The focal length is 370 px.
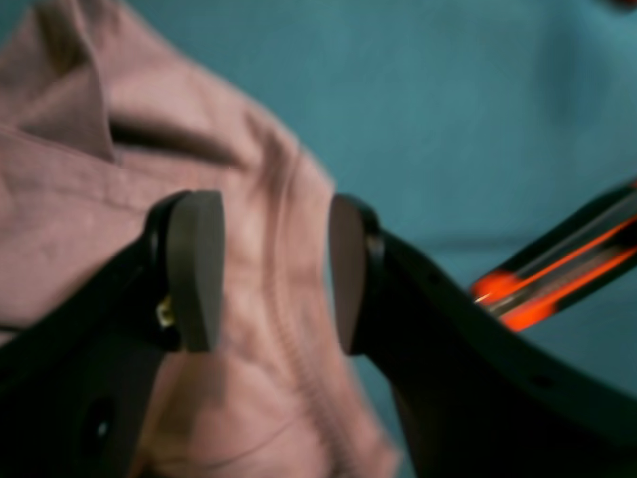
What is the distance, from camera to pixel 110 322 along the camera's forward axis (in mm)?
65

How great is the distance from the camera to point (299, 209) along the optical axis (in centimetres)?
17.5

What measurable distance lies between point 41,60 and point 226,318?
5.30 inches

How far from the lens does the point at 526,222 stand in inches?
8.07

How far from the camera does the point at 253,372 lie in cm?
16.8

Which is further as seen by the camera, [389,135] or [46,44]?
[389,135]

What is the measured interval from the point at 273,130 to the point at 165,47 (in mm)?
61

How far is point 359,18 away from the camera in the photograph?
0.589 ft

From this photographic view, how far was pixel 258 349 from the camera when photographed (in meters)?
0.17

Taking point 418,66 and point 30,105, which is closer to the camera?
point 30,105

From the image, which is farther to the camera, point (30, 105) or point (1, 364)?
point (30, 105)

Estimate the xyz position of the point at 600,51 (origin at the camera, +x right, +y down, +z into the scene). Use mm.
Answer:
(145, -97, 209)

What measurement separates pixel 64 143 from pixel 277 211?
0.10 m

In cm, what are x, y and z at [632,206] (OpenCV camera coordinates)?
(15.2, -1.6, 20.0)

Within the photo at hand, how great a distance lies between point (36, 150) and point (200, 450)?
6.00 inches

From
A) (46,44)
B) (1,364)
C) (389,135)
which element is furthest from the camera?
(389,135)

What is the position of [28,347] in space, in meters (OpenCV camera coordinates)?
(-0.047, 0.018, 0.055)

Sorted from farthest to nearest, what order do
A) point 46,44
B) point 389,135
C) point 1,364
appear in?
point 389,135, point 46,44, point 1,364

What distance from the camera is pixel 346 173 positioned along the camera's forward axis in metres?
0.18

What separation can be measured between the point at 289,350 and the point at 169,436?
68mm

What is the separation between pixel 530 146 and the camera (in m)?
0.20

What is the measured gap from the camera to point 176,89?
0.16 meters

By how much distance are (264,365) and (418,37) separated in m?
0.17
